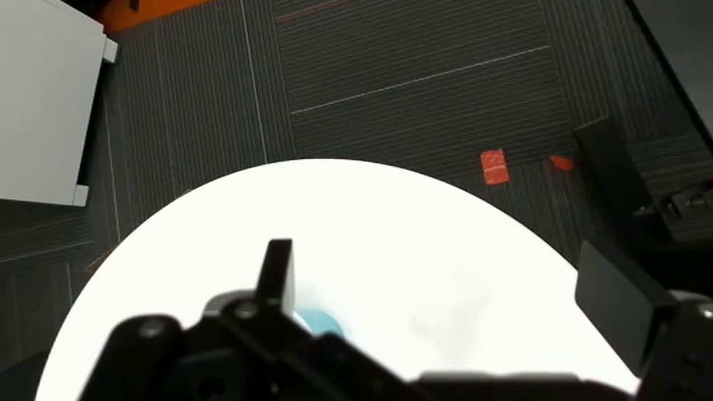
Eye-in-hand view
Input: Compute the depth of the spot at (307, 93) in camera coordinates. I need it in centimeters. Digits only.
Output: 126.3
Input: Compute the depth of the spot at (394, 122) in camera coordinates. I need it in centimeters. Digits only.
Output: 120.5
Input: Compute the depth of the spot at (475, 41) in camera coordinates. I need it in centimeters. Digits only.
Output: 118.2
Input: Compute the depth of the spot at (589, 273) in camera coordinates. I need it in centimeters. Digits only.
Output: 15.6
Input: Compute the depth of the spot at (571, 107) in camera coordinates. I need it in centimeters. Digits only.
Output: 112.1
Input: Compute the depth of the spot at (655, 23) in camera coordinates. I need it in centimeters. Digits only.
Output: 41.4
